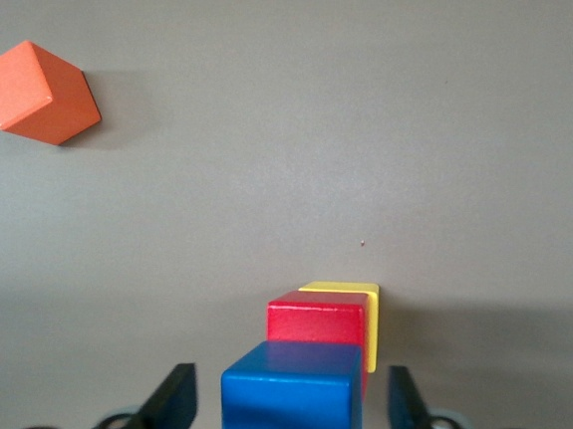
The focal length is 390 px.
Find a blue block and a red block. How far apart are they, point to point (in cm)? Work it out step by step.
Blue block: at (291, 395), depth ≈ 13.5 cm
Red block: at (324, 318), depth ≈ 18.2 cm
Gap in the image plane ≈ 2.1 cm
Depth gap = 18.2 − 13.5 = 4.7 cm
Distance = √(gap in the image plane² + depth gap²) = √(2.1² + 4.7²) = 5.1 cm
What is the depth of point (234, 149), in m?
0.29
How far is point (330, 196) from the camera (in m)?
0.28
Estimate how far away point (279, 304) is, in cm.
18.8
